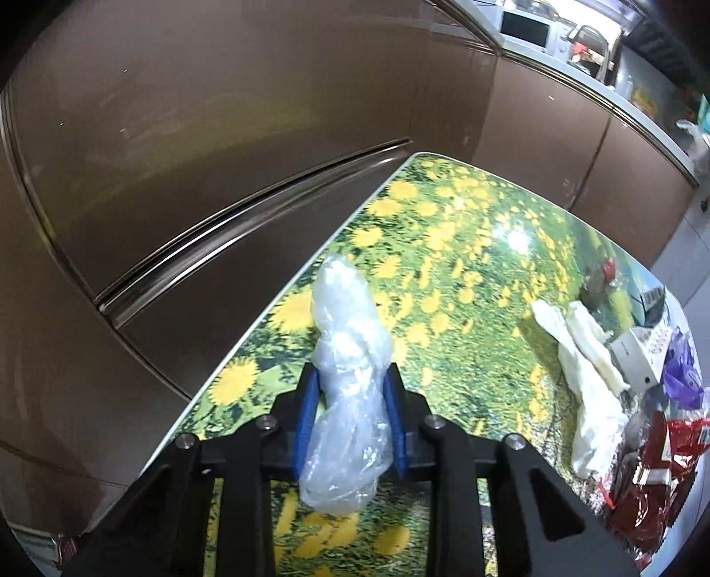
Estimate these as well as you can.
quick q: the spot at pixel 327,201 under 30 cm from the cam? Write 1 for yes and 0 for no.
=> 0
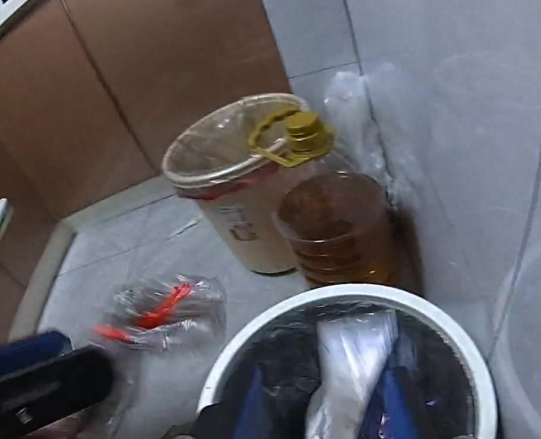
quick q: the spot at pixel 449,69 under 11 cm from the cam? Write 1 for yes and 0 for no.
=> 0
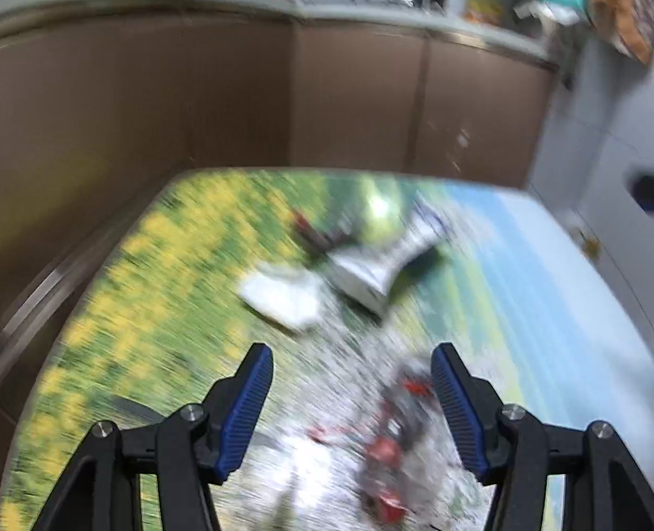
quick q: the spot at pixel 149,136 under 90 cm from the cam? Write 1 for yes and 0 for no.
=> 1
